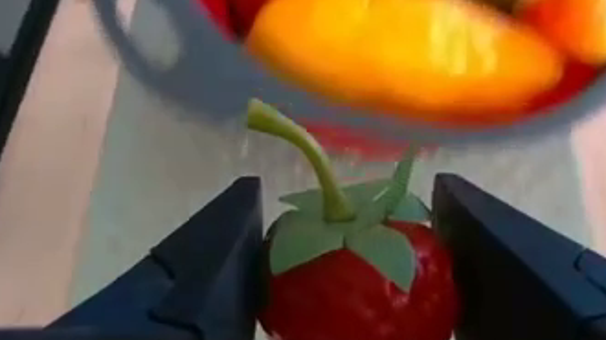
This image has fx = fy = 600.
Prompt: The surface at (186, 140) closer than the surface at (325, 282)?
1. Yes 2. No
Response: 2

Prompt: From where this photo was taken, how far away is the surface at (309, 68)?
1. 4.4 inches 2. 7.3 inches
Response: 2

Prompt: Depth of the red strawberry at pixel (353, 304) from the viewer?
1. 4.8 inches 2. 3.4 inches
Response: 2

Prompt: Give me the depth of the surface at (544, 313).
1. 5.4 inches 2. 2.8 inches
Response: 2

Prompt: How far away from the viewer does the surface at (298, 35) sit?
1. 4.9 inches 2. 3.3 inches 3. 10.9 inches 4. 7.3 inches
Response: 4

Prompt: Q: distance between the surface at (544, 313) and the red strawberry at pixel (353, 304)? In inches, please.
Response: 1.1 inches

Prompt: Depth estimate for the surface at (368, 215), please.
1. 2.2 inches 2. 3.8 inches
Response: 2

